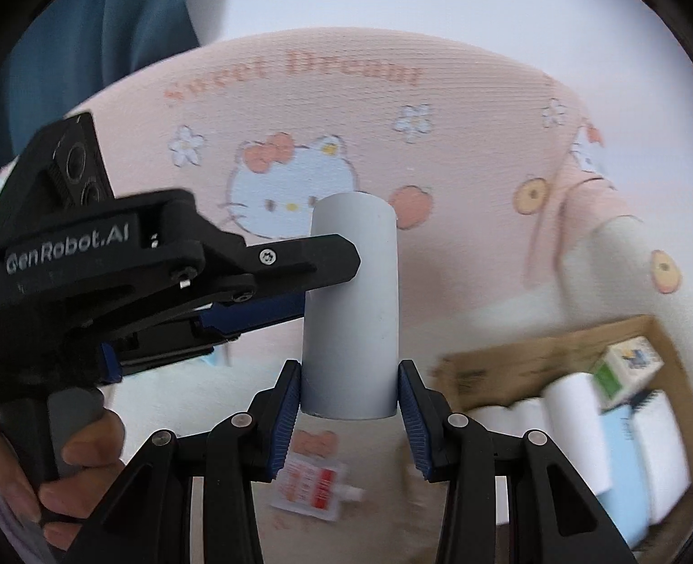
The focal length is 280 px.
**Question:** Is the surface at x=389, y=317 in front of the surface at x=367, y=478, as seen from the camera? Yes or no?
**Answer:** Yes

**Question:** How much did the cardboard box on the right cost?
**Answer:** I can't tell from the photo.

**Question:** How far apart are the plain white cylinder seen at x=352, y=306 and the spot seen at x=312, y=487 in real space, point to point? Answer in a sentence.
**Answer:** In the real scene, the plain white cylinder seen at x=352, y=306 and the spot seen at x=312, y=487 are separated by 27.8 cm, point to point.

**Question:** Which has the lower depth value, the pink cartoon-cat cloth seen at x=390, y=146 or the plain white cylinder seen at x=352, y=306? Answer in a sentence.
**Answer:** The nearer to the camera, of the pink cartoon-cat cloth seen at x=390, y=146 and the plain white cylinder seen at x=352, y=306, is the plain white cylinder.

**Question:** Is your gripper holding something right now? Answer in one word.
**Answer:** Yes

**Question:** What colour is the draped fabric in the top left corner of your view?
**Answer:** The draped fabric is dark teal-blue.

